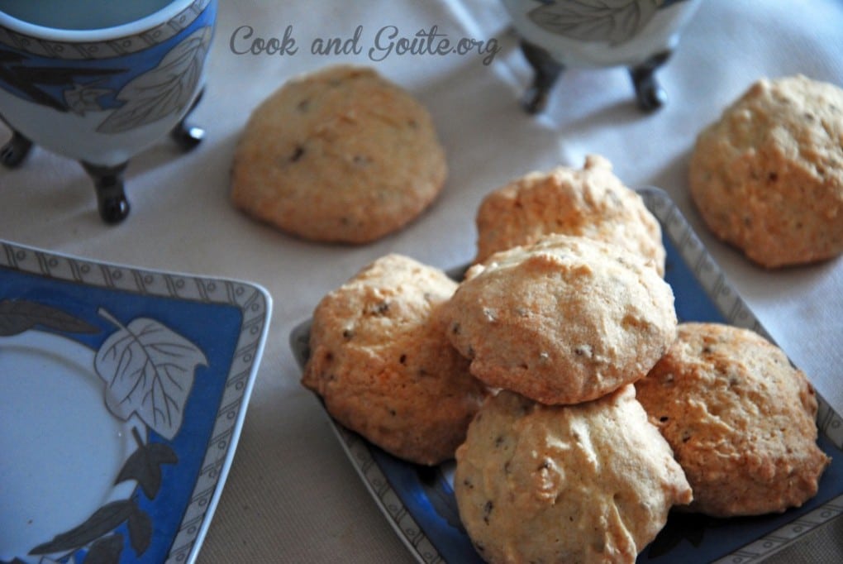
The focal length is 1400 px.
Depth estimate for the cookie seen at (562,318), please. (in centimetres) Around 36.9 centimetres.
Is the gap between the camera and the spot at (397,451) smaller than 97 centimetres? Yes
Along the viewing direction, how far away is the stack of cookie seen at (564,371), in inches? 14.3 inches or so.
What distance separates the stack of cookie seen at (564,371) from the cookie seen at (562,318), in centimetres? It comes to 1.5 centimetres.
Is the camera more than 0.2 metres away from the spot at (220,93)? Yes
